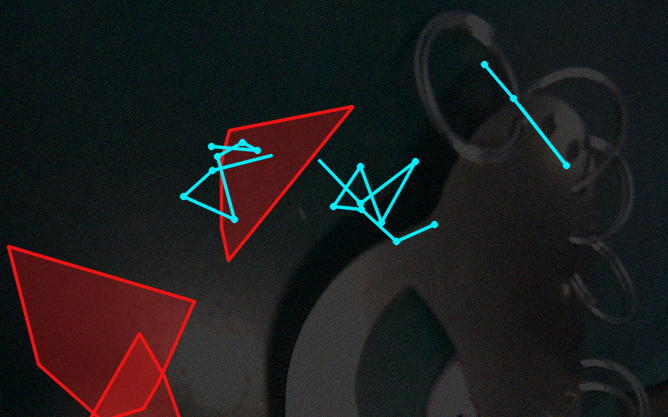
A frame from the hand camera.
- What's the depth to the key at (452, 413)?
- 12.1 cm
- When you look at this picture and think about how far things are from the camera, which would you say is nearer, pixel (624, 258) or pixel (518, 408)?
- Pixel (518, 408)
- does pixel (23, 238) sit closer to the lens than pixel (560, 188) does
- Yes
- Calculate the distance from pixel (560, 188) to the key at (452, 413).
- 4.9 cm
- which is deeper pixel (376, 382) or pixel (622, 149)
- Pixel (622, 149)
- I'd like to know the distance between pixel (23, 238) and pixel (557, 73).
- 10.7 cm
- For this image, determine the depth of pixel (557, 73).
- 12.7 cm
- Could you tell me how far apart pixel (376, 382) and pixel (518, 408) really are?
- 4.0 cm
